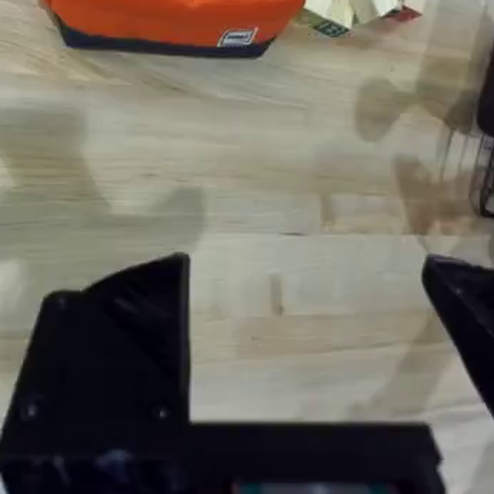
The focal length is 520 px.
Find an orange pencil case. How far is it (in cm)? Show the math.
Position in the image: (204, 17)
Edge pixels: (56, 18), (291, 18)
Size in the image = 291 - 56 = 235 px
Real size ~ 21.2 cm
Depth = focal length * real size / size in the image = 520 * 21.2 / 235 = 46.9 cm
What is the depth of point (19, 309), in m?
0.473
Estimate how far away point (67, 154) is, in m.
0.480
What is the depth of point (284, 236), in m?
0.571
